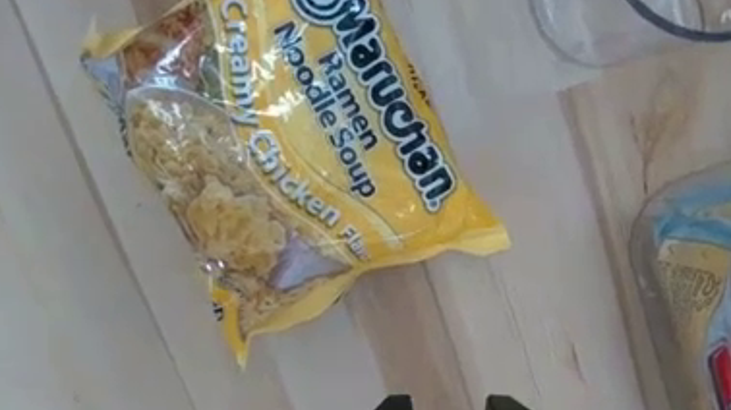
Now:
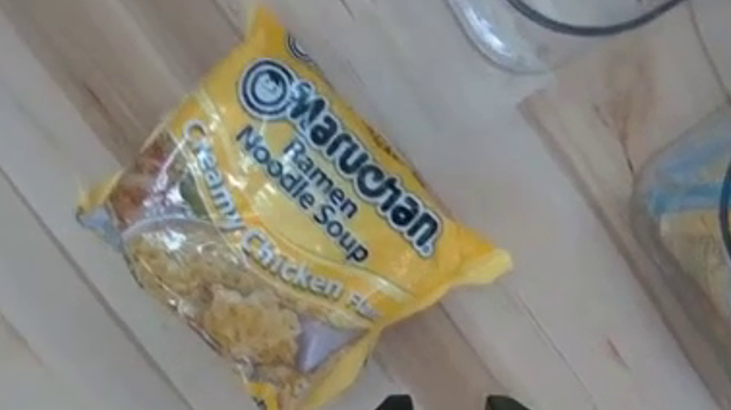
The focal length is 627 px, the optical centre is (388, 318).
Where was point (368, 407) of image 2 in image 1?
[323, 345]
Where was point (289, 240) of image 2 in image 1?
[298, 153]
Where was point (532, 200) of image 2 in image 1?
[544, 189]
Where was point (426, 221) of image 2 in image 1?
[441, 176]
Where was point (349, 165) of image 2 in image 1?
[381, 96]
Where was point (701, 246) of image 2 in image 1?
[693, 279]
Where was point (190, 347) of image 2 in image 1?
[160, 234]
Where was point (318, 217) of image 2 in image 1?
[334, 139]
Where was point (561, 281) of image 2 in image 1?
[547, 277]
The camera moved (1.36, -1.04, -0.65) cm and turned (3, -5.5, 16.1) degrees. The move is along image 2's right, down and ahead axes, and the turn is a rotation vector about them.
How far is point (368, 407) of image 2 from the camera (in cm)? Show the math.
Match in image 1: (323, 345)
Lens distortion: small
With the camera's turn undone = (323, 345) rotated by (-3, 5.5, -16.1) degrees = (397, 386)
Disparity in x = 397 - 368 = 29 px
Pixels from centre = 397 - 388 = 9 px
Depth = (focal length * move right - pixels from centre * move ahead) / disparity = (627 * 1.36 - 9 * (-0.65)) / 29 = (852.72 - (-5.85)) / 29 = 858.57 / 29 = 29.6 cm
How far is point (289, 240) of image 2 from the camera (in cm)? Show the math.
Match in image 1: (298, 153)
Lens distortion: small
With the camera's turn undone = (298, 153) rotated by (-3, 5.5, -16.1) degrees = (322, 211)
Disparity in x = 322 - 289 = 33 px
Pixels from centre = 322 - 388 = -66 px
Depth = (focal length * move right - pixels from centre * move ahead) / disparity = (627 * 1.36 - (-66) * (-0.65)) / 33 = (852.72 - 42.9) / 33 = 809.82 / 33 = 24.5 cm
